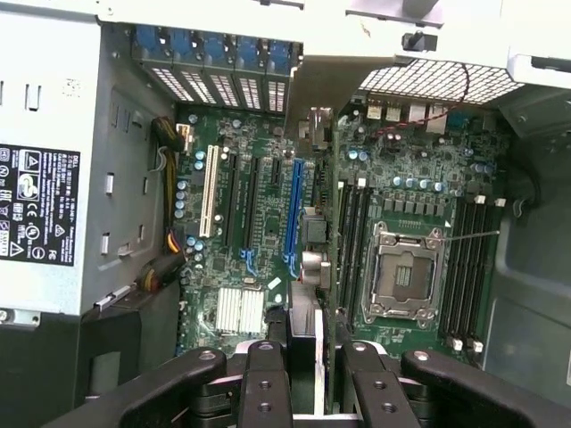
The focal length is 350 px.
What is the distance between the camera and pixel <360, 382> (millimeters)? A rough figure will do. Format: JSON -> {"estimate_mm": 86}
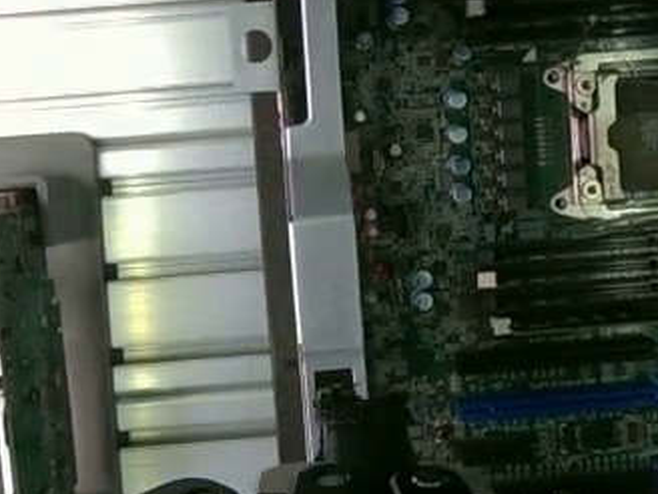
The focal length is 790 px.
What is the distance between the camera and pixel <227, 181> (millimeters)? A rough figure will do. Format: JSON -> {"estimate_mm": 365}
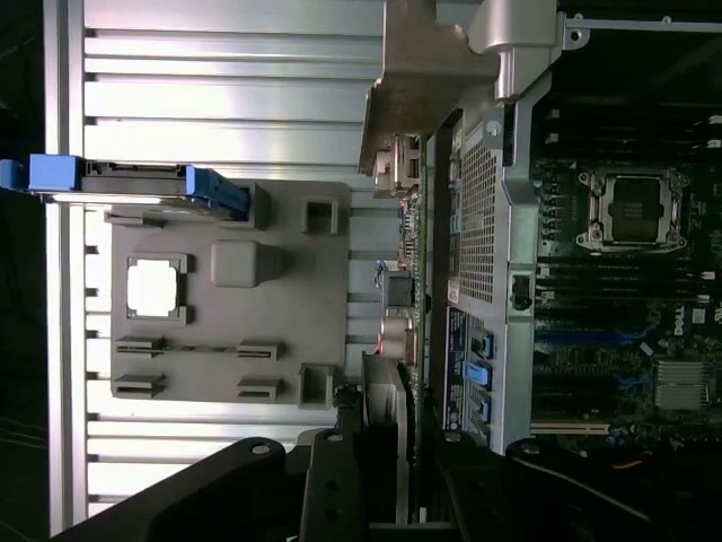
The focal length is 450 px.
What is the distance between the camera and pixel <367, 298> (millimeters)? A rough figure will do. Format: JSON -> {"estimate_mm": 418}
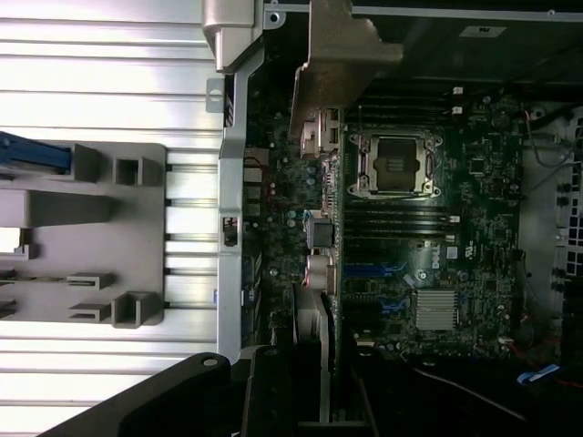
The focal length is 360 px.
What is the distance between the camera and pixel <460, 251> (millimeters)? A rough figure will do. Format: JSON -> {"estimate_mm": 397}
